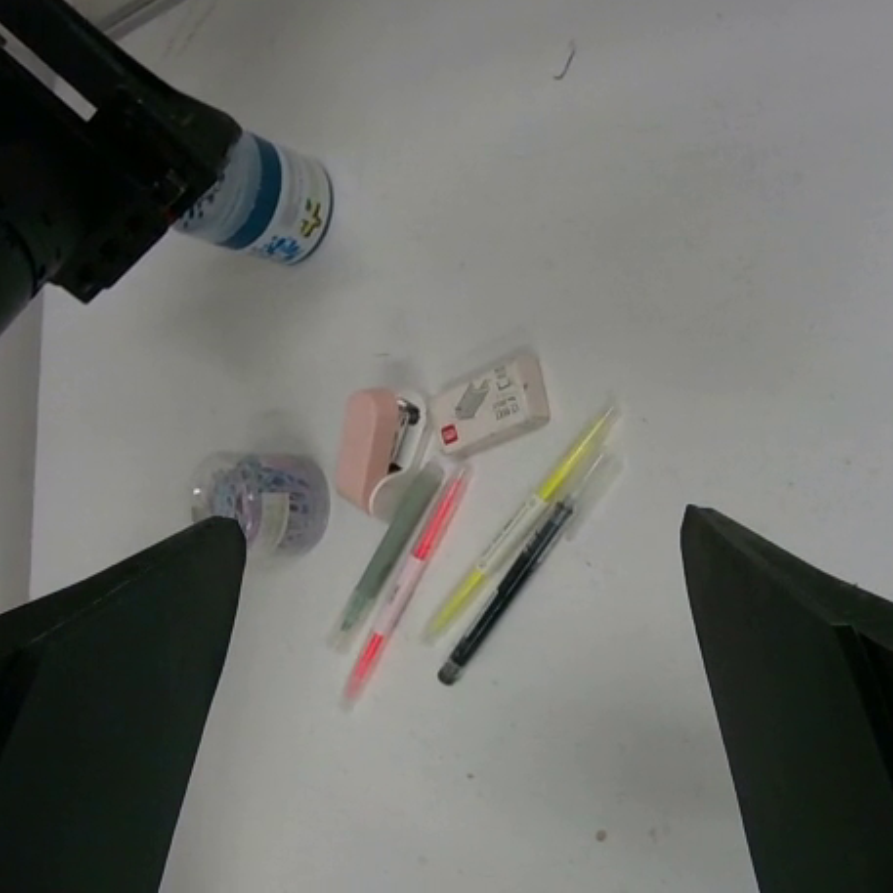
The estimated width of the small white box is 3.4 cm.
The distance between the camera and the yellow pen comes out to 34.9 cm.
